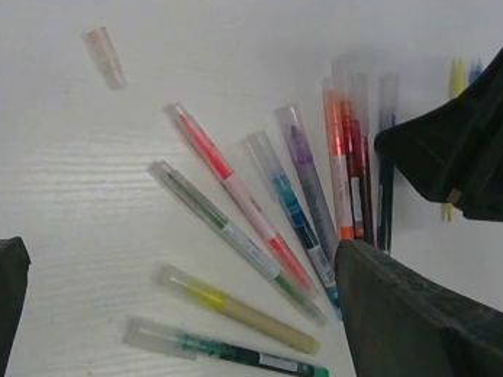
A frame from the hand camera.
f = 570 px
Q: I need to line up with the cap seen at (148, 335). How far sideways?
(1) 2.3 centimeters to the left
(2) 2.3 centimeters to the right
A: (1)
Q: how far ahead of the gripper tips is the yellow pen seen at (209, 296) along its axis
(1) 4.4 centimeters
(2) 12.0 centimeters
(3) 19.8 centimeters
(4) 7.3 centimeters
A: (4)
